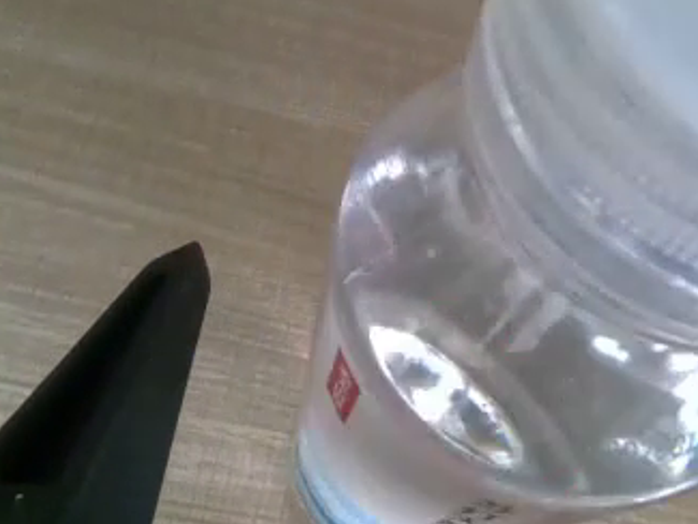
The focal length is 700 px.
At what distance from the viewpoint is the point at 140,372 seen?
0.09 meters

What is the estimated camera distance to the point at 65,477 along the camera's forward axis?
0.08 metres

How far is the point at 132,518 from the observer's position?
3.52 inches

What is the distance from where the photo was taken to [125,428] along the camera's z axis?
88 millimetres

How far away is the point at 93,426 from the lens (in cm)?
8.3

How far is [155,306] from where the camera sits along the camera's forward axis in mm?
102
